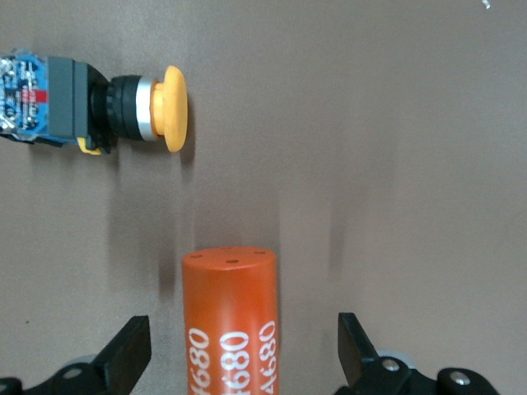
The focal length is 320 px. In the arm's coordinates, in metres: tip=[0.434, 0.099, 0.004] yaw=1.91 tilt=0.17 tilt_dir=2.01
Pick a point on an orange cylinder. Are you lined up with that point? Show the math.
Orange cylinder: pixel (231, 322)
Spot straight below the gripper: (246, 321)
Offset right in the image ~ -0.008 m
Offset up in the image ~ 0.010 m
Image right, in the arm's axes = (cos(yaw), sin(yaw)) = (cos(1.91), sin(1.91)) = (-0.333, 0.943)
Image up, in the arm's axes = (-sin(yaw), cos(yaw)) = (-0.943, -0.333)
Move = offset right * image right + offset up * image up = -0.008 * (-0.333, 0.943) + 0.010 * (-0.943, -0.333) = (-0.007, -0.011) m
Goal = tip + move = (0.434, 0.099) + (-0.007, -0.011) = (0.427, 0.088) m
Length of the move = sqrt((-0.007)**2 + (-0.011)**2) = 0.013 m
Lined up (within 0.02 m)? 0.013 < 0.02, so yes
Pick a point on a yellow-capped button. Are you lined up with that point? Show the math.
Yellow-capped button: pixel (100, 102)
Spot straight below the gripper: (246, 321)
Offset right in the image ~ -0.062 m
Offset up in the image ~ 0.108 m
Image right, in the arm's axes = (cos(yaw), sin(yaw)) = (cos(1.91), sin(1.91)) = (-0.333, 0.943)
Image up, in the arm's axes = (-sin(yaw), cos(yaw)) = (-0.943, -0.333)
Move = offset right * image right + offset up * image up = -0.062 * (-0.333, 0.943) + 0.108 * (-0.943, -0.333) = (-0.081, -0.094) m
Goal = tip + move = (0.434, 0.099) + (-0.081, -0.094) = (0.353, 0.005) m
Length of the move = sqrt((-0.081)**2 + (-0.094)**2) = 0.124 m
Lined up (within 0.02 m)? 0.124 >= 0.02, so no
